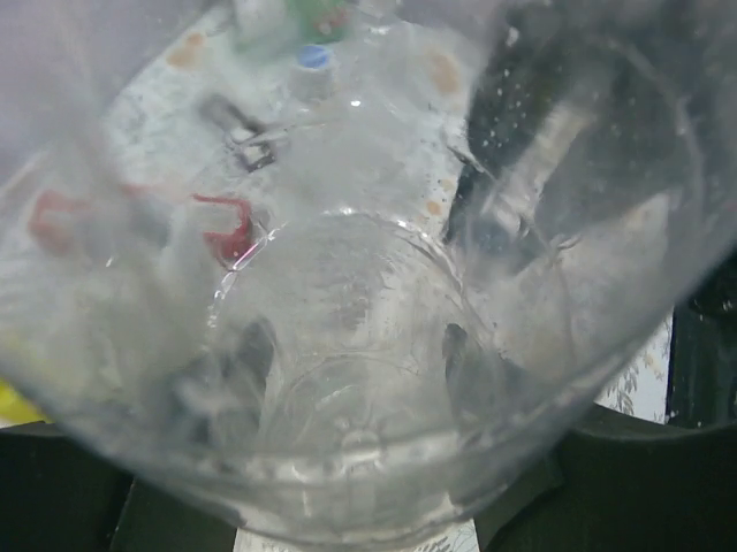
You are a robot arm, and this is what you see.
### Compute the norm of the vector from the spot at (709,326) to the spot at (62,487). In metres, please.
0.593 m

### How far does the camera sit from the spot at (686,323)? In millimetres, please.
473 mm

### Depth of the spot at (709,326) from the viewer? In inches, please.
18.7 in

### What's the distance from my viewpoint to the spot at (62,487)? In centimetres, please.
3.1 cm

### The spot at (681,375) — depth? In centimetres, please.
44.3 cm

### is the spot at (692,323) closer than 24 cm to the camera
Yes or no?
no

